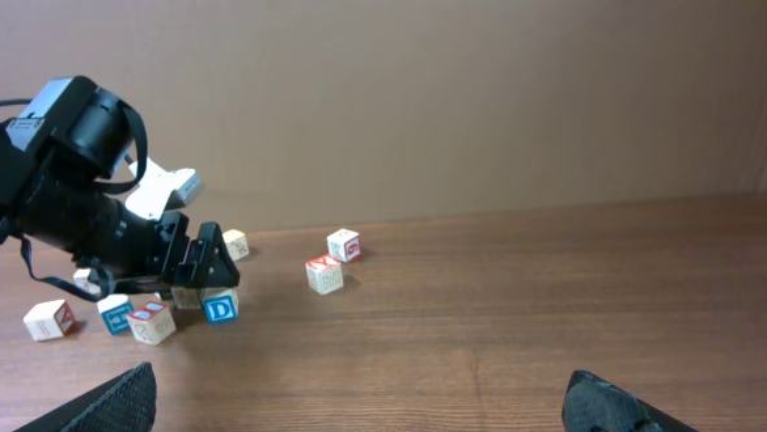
Input: Which direction, left or right, do you sweep the pale block at pixel 325,272 to get it closer to the gripper, as the camera sees it?
Output: right
Input: A box must be placed so both the pale block at pixel 325,272 and the blue-marked cube at pixel 115,306 are to its left in the image. Which one should it sit just beside, the blue-marked cube at pixel 115,306 or the pale block at pixel 325,272?
Output: the pale block
Input: Which of the image's two halves, right or left, should you print if you want the blue-marked cube at pixel 115,306 out of the print?
Output: right
